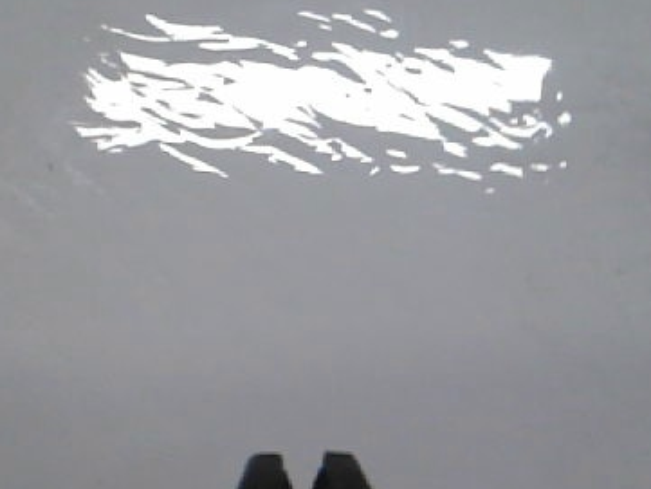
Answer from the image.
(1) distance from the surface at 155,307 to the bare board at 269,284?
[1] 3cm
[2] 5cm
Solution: [1] 3cm
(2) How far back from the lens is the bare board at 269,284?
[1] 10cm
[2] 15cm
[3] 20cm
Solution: [3] 20cm
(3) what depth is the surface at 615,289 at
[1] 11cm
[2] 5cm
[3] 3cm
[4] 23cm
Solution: [4] 23cm
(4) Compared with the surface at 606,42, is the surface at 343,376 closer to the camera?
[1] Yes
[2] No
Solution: [1] Yes
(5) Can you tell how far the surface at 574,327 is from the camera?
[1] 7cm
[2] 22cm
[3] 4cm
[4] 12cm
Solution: [2] 22cm
